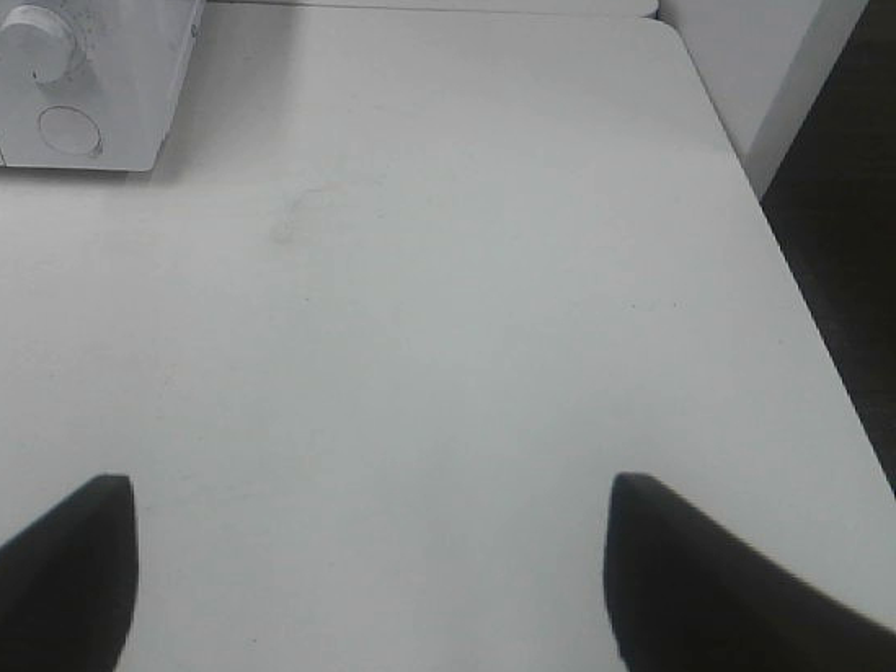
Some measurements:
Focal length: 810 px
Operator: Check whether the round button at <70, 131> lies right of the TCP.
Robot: no
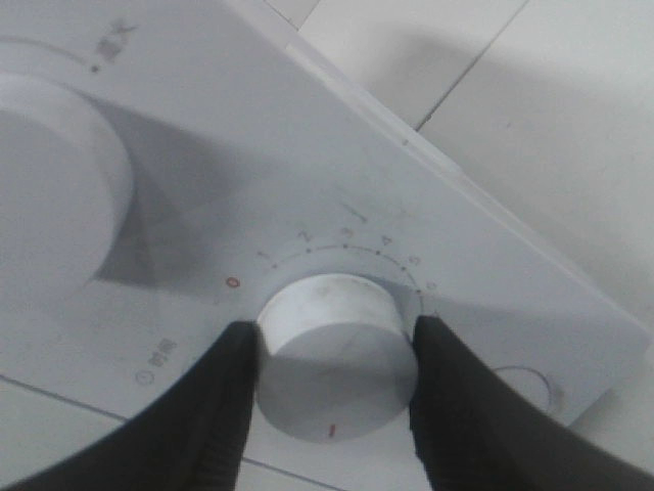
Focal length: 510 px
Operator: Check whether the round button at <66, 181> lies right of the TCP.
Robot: no
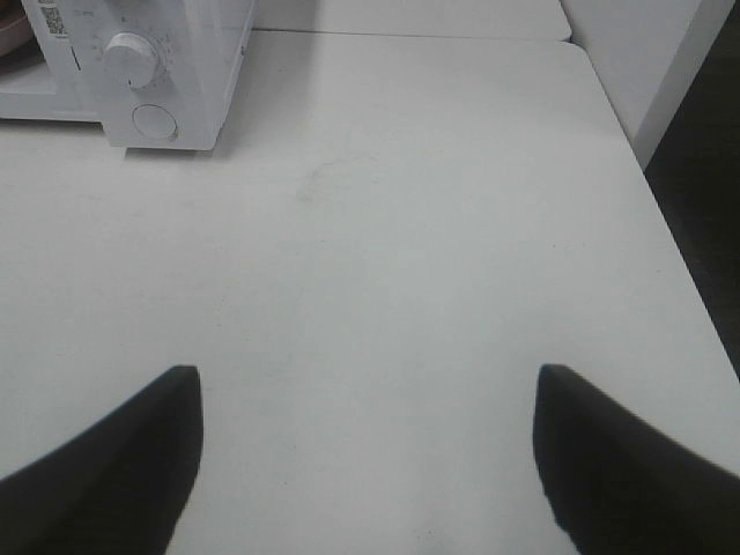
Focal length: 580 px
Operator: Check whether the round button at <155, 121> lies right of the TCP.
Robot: no
